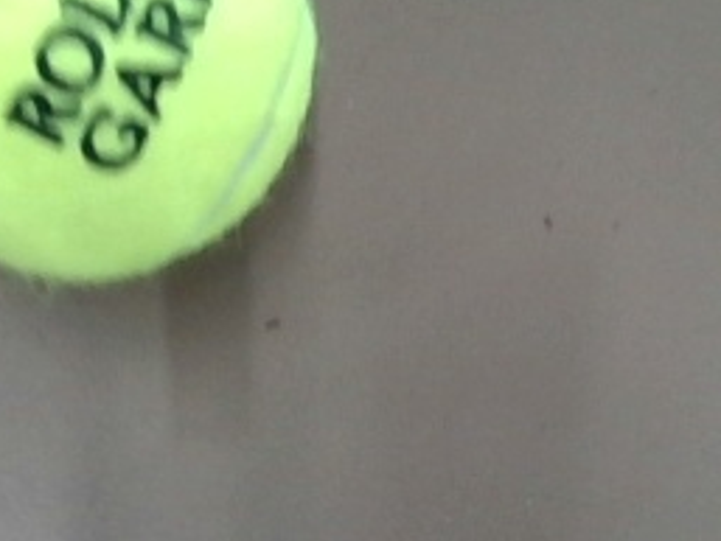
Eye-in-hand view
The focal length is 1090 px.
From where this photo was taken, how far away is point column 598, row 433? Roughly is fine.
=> about 23 centimeters
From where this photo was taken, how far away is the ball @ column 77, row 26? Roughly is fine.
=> about 13 centimeters
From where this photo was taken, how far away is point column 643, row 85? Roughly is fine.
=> about 22 centimeters
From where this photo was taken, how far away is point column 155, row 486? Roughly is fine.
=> about 21 centimeters
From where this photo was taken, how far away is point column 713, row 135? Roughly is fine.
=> about 23 centimeters
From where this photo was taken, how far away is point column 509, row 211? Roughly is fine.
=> about 22 centimeters
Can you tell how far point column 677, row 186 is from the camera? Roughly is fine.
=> about 23 centimeters
